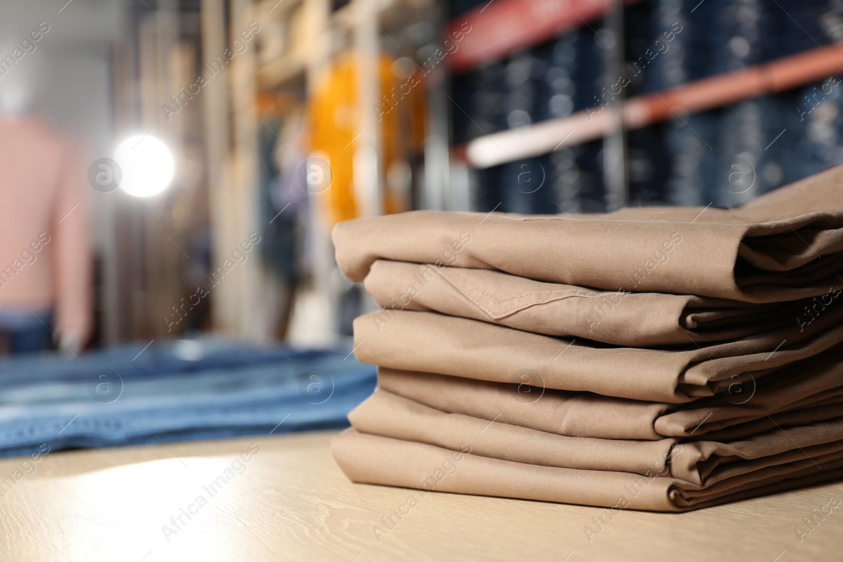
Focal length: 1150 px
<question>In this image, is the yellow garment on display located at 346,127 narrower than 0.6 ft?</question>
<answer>no</answer>
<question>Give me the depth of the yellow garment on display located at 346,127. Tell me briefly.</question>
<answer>The camera is 13.5 ft from the yellow garment on display located at 346,127.</answer>
